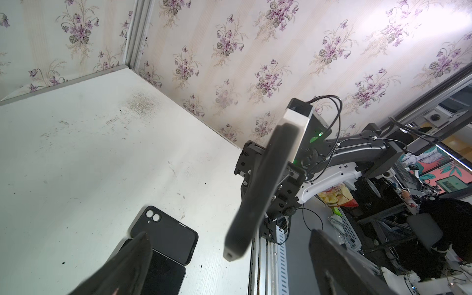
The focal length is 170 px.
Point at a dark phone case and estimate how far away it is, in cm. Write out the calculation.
Location: (172, 238)
Edge pixels: (138, 219), (193, 250)
Size in pixels = sqrt((193 - 138)^2 + (250 - 219)^2) = 63 px
True size: about 15.0 cm
Distance from the camera = focal length * true size / size in pixels = 170 * 15.0 / 63 = 40.5 cm
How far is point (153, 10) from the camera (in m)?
0.636
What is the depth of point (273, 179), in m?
0.083
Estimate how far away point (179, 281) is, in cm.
35.6
